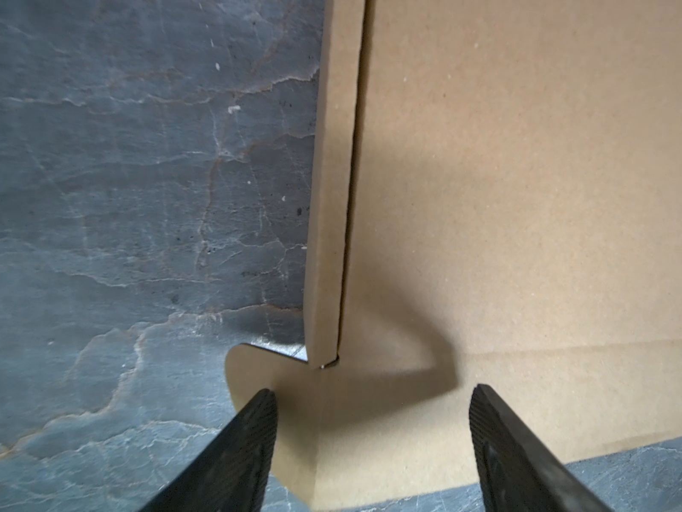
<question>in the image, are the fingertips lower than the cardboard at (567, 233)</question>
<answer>Yes.</answer>
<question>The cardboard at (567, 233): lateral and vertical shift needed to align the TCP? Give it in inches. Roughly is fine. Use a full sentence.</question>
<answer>The end effector points straight at the cardboard at (567, 233) after shifting 3 inches right and 2 inches up.</answer>
